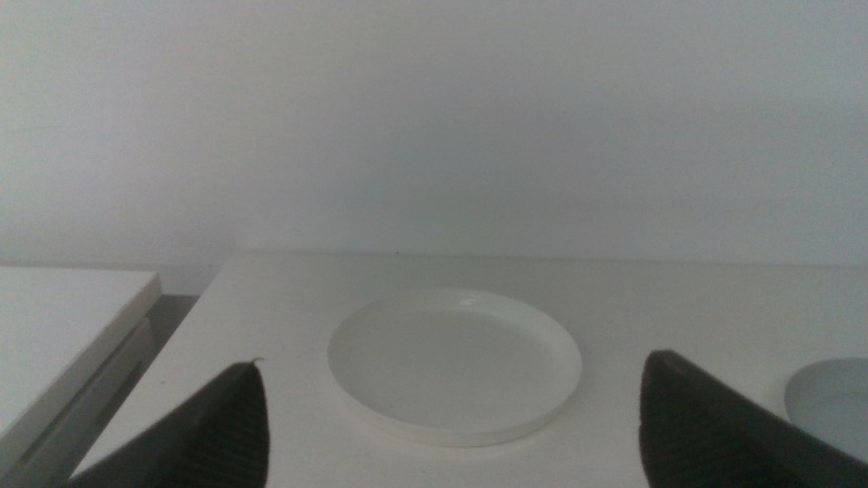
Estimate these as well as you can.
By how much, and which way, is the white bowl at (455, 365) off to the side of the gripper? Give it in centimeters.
right 1.3 cm
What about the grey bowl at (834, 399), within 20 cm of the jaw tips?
no
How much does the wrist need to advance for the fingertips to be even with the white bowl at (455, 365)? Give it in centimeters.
31.0 cm
